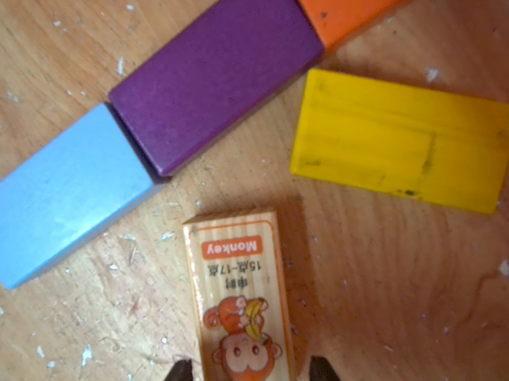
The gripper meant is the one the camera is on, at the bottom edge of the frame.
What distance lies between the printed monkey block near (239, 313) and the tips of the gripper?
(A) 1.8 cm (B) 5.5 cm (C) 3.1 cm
A
